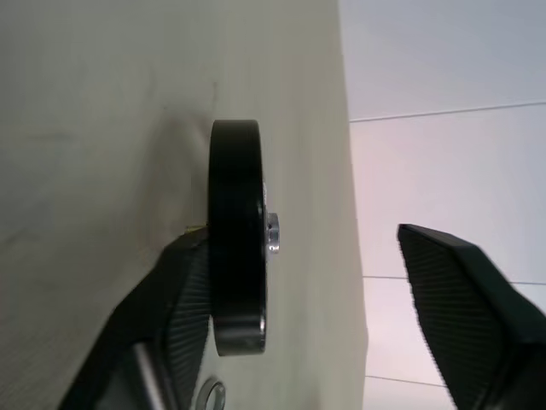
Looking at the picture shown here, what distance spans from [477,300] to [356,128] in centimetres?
64.6

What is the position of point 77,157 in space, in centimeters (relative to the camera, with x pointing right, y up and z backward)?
(-5.1, 1.3, -8.6)

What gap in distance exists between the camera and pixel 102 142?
9.3 cm

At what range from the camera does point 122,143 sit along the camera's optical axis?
0.322ft

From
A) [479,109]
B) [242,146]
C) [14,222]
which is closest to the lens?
[14,222]

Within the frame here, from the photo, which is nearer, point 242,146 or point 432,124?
point 242,146

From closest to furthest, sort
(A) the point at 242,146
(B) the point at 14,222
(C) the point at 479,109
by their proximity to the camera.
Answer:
(B) the point at 14,222
(A) the point at 242,146
(C) the point at 479,109

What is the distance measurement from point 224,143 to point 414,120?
0.617m

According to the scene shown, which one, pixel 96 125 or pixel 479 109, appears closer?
pixel 96 125

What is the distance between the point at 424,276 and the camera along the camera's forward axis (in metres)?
0.089

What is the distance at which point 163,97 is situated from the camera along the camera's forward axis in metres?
0.115

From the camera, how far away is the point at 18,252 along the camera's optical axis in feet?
0.240

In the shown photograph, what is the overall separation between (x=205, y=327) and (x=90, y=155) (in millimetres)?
55

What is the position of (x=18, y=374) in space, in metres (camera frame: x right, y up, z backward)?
(-0.054, -0.035, -0.070)

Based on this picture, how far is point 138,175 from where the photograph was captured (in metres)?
0.102

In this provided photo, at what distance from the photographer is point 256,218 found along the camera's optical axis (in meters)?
0.092

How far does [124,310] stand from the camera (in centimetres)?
6.7

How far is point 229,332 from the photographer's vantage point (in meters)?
0.096

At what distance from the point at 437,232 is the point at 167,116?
0.307ft

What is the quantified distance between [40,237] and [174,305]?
0.038 meters

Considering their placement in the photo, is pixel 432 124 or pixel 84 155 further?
pixel 432 124

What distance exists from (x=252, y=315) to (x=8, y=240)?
6.1cm

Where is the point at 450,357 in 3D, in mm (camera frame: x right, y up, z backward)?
(41, -35, -78)
